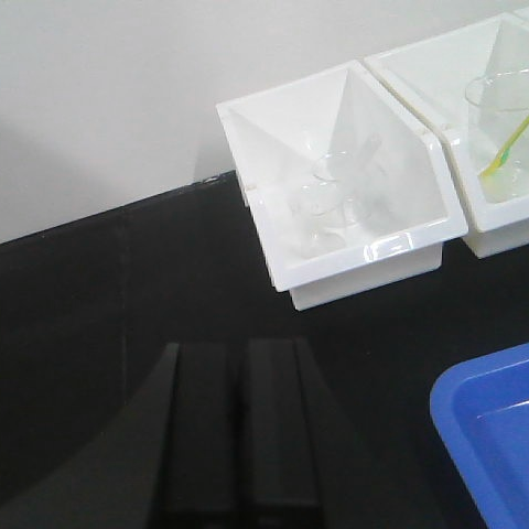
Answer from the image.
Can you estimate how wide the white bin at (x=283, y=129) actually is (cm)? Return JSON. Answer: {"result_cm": 15.4}
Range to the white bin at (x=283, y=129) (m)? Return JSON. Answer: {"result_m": 0.594}
